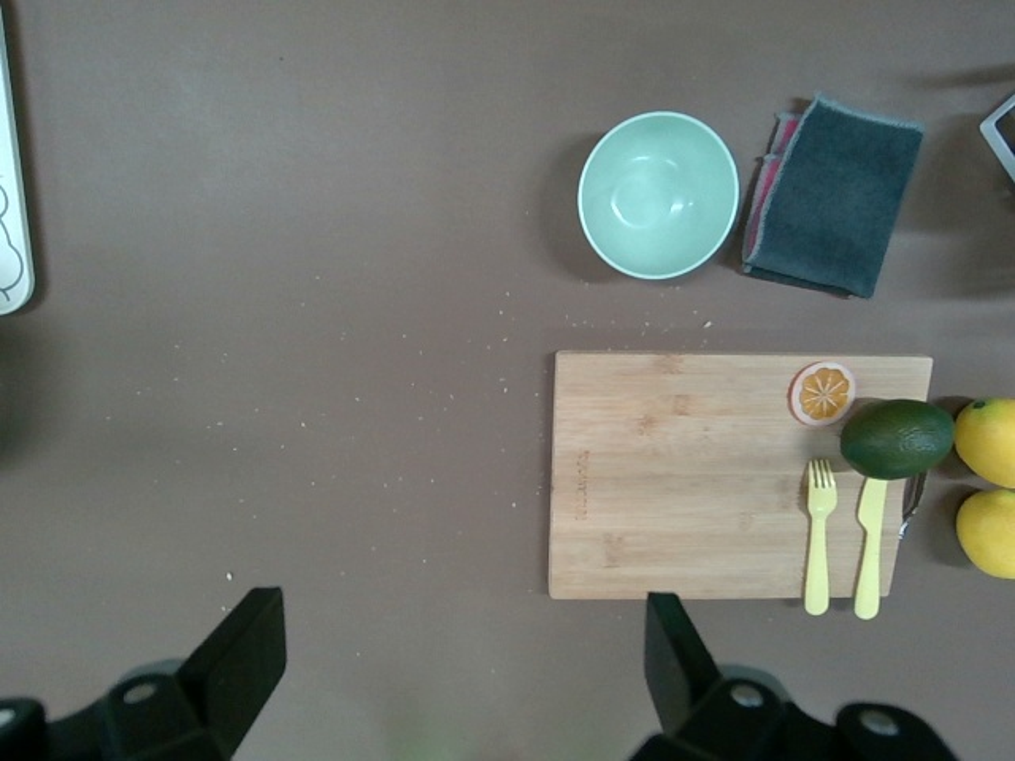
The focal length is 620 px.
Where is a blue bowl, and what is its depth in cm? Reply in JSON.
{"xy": [657, 186], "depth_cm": 48.6}
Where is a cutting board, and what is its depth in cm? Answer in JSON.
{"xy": [682, 451], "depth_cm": 54.3}
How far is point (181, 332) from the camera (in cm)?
52.8
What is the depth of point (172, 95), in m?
0.481
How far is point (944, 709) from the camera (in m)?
0.632
